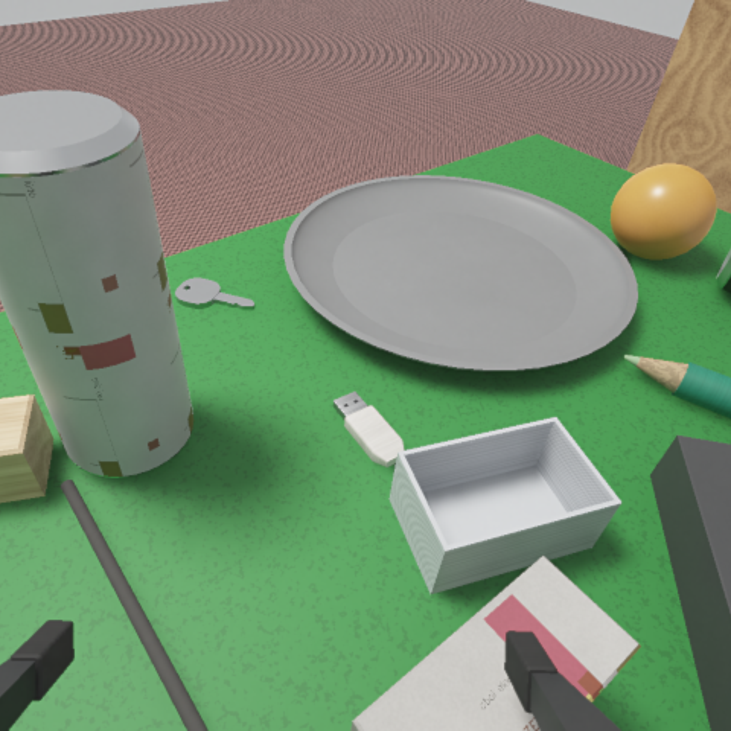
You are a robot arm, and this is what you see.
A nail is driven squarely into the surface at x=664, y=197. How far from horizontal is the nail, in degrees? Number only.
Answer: 41
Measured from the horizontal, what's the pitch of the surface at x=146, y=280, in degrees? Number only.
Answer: 90
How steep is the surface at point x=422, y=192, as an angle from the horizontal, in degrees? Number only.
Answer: 26
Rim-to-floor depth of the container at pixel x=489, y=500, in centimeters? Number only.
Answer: 2.8
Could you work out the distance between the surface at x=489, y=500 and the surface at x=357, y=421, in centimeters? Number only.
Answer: 6.4
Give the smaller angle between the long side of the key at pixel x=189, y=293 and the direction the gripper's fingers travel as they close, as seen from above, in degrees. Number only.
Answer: 18
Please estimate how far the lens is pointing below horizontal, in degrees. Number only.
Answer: 43
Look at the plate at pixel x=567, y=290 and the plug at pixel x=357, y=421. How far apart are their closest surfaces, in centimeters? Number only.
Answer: 2.5
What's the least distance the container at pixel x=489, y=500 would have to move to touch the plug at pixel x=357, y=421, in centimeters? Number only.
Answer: 1.4
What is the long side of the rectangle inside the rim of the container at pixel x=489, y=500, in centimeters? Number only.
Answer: 6.4
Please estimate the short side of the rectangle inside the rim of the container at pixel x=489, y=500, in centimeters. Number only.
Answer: 3.8
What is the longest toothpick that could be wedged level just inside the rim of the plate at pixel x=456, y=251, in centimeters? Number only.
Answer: 19.4
